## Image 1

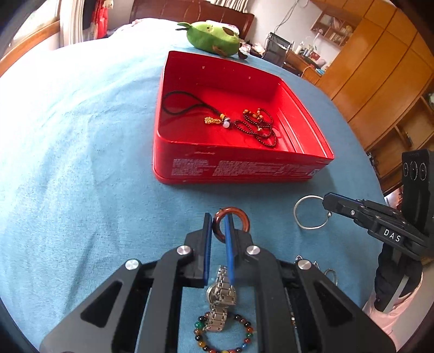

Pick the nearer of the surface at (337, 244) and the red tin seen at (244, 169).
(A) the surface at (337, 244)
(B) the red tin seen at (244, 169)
B
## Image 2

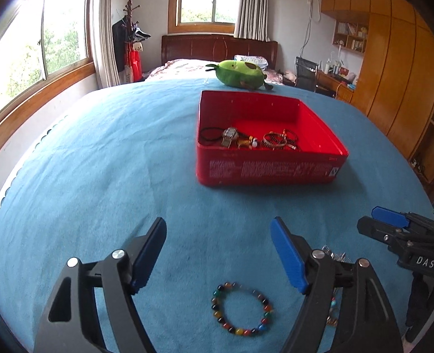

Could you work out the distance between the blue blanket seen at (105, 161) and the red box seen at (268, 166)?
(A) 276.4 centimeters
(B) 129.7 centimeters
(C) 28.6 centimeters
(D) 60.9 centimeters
C
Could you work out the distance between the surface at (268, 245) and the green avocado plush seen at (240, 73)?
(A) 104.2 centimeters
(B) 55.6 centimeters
B
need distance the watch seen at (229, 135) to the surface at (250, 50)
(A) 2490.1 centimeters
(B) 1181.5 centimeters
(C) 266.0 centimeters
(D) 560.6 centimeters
C
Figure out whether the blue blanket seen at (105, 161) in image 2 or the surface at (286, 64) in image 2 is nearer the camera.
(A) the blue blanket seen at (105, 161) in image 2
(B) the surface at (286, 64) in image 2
A
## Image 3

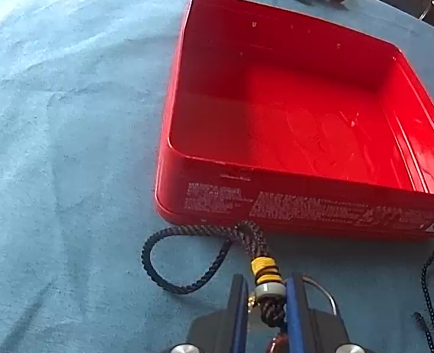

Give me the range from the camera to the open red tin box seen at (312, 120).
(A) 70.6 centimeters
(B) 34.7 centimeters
B
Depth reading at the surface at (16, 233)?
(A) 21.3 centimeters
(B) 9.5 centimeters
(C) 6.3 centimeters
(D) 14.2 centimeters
A
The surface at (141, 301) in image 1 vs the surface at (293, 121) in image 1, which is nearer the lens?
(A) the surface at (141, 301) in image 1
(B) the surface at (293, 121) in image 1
A
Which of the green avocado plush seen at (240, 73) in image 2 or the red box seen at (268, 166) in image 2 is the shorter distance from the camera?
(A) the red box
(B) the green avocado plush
A
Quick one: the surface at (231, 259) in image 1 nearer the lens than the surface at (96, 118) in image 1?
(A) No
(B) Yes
B
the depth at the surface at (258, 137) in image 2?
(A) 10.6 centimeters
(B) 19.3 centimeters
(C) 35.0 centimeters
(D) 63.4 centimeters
C
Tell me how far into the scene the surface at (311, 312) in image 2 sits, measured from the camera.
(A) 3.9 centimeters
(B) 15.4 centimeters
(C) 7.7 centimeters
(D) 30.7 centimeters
A
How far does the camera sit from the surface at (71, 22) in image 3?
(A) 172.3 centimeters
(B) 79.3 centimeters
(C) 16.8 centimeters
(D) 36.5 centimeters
D
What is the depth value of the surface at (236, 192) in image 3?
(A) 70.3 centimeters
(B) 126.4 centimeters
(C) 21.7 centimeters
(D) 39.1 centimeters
C
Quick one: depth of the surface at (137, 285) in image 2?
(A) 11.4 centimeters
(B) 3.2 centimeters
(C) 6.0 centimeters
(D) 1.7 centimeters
C
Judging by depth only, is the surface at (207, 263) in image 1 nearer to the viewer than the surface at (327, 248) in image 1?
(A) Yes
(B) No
A
